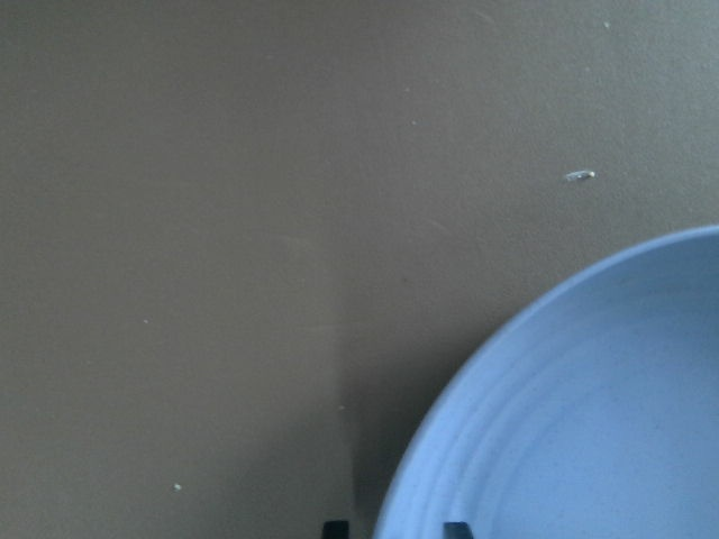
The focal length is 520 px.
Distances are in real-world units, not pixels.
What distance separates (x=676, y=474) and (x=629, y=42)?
0.147 metres

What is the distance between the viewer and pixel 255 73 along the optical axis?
0.521 feet

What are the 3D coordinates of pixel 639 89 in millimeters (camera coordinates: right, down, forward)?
(93, -61, 173)

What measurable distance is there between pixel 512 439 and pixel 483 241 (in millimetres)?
65

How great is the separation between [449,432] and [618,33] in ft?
0.461

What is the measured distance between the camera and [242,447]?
0.164 meters

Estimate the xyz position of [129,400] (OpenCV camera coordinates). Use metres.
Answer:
(-0.070, 0.039, 0.160)

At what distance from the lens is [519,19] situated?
6.59 inches

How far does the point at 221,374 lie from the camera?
0.533 feet

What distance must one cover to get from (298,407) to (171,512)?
5.1 centimetres

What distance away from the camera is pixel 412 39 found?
0.537 ft

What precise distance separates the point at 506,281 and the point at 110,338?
12.5 cm

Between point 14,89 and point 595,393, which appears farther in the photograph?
point 595,393

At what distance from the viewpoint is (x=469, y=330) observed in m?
0.171

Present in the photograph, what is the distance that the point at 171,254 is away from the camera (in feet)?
0.521

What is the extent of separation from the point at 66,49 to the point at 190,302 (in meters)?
0.082

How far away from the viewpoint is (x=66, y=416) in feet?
0.518

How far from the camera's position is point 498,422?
165mm

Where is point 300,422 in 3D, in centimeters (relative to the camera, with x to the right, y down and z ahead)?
(-1.9, 4.8, 16.6)
